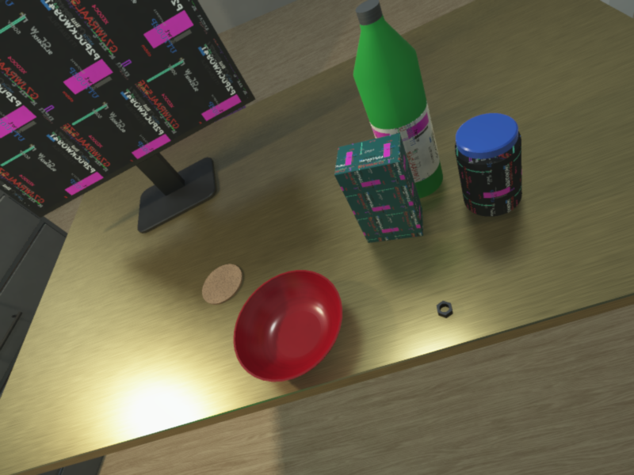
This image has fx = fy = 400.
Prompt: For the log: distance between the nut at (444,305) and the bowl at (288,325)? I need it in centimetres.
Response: Approx. 24.0 centimeters.

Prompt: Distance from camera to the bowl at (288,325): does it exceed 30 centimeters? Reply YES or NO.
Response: YES.

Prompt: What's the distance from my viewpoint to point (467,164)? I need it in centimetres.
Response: Approx. 53.4 centimeters.

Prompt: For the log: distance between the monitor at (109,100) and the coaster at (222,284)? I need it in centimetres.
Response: Approx. 44.1 centimeters.

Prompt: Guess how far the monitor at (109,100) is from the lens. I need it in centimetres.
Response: Approx. 79.5 centimeters.

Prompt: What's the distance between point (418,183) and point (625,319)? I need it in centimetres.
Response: Approx. 88.5 centimeters.

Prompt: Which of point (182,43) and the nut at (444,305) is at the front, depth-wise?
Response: The nut at (444,305).

